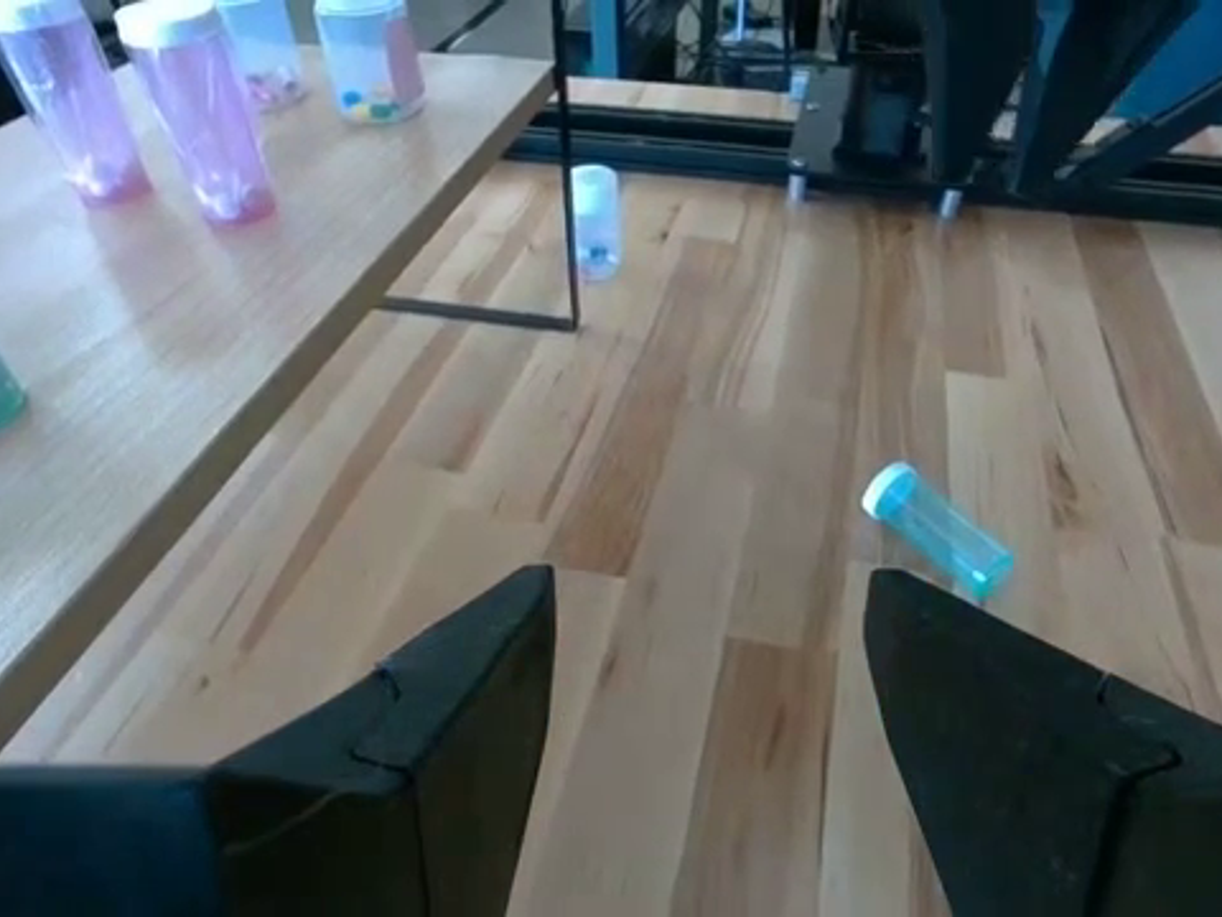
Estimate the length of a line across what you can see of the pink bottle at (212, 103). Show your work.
Real size ≈ 2.5 cm
Endpoints: (165, 126), (243, 89)
Apparent size = √((243 - 165)² + (126 - 89)²) = 86 px
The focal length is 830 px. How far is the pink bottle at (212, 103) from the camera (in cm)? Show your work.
Depth = focal length · real size / apparent size = 830 · 2.5 / 86 = 24.1 cm
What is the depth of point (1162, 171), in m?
0.57
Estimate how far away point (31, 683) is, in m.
0.15
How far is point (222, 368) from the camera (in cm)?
21.1
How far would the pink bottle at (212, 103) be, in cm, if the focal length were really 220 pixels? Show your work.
Depth = focal length · real size / apparent size = 220 · 2.5 / 86 = 6.4 cm
